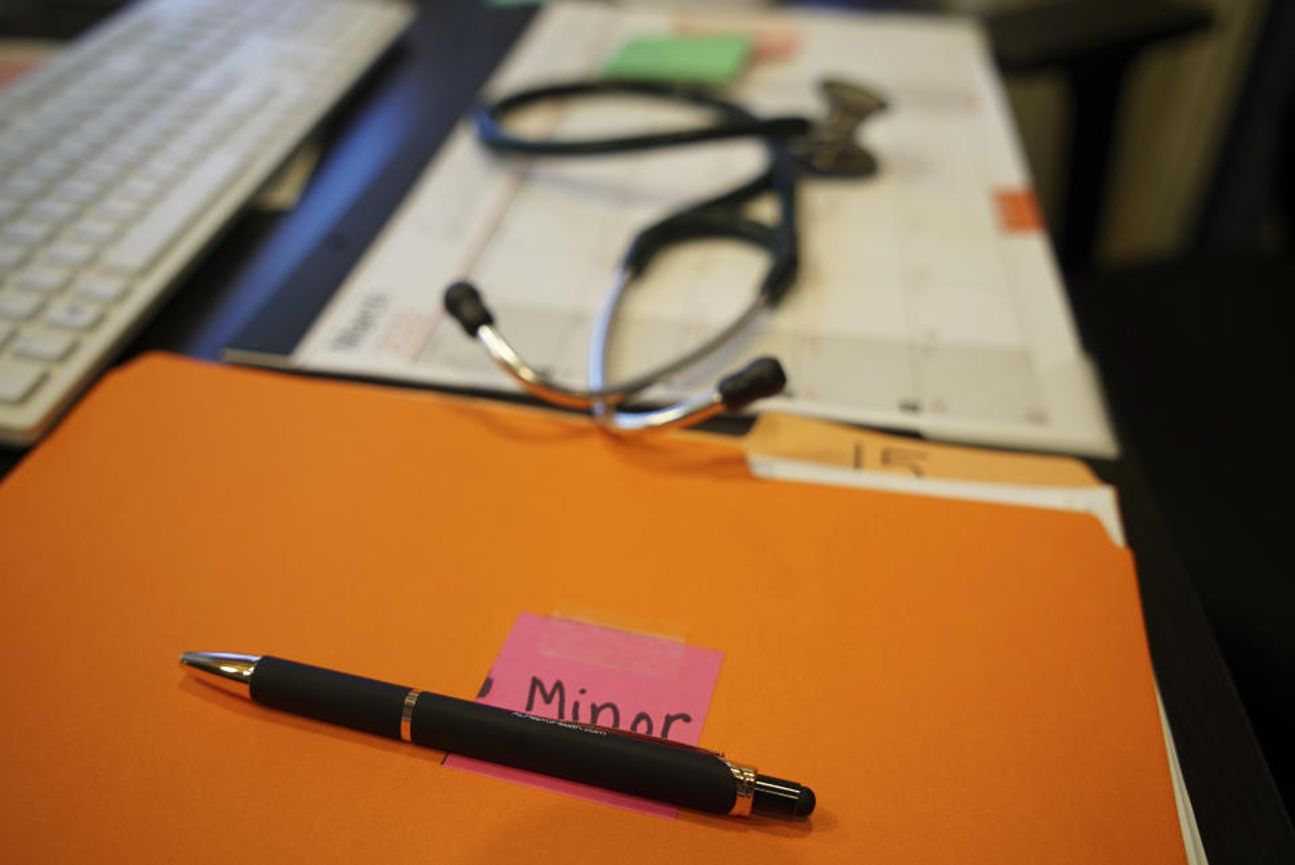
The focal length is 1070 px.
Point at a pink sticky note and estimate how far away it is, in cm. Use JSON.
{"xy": [599, 691], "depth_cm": 24.8}
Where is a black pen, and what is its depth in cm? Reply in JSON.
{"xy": [509, 738], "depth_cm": 23.1}
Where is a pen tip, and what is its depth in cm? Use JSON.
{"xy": [221, 670], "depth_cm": 24.1}
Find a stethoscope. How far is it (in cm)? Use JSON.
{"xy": [680, 227], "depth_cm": 37.4}
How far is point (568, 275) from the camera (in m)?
0.36
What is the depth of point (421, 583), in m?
0.27
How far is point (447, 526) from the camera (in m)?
0.28
